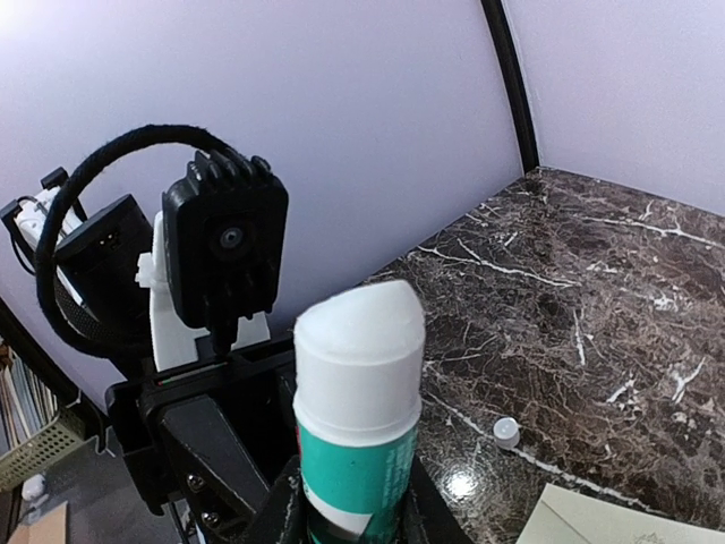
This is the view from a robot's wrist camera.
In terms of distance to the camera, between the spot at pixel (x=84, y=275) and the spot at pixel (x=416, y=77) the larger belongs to the spot at pixel (x=416, y=77).
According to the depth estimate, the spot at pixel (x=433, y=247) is 64.6 cm from the camera.
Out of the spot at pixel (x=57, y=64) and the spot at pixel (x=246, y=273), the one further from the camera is the spot at pixel (x=57, y=64).
